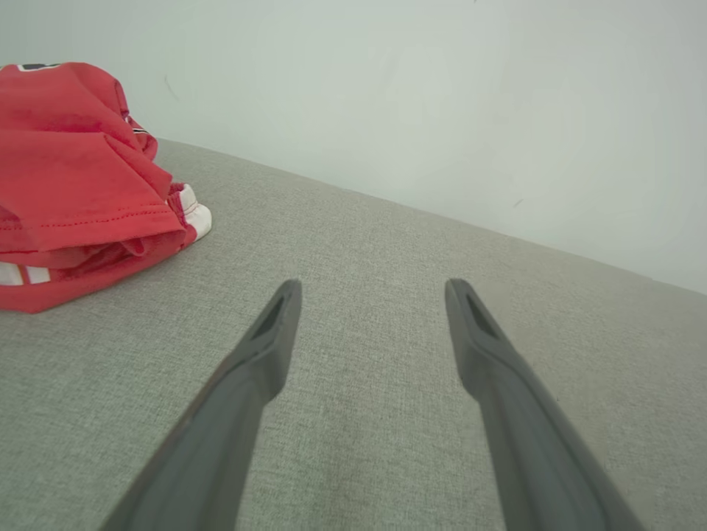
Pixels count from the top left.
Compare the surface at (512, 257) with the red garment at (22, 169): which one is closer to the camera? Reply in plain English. I'd say the red garment at (22, 169).
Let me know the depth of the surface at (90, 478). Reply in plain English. About 15.0 cm.
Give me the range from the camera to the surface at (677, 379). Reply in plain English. 28.0 cm, roughly.
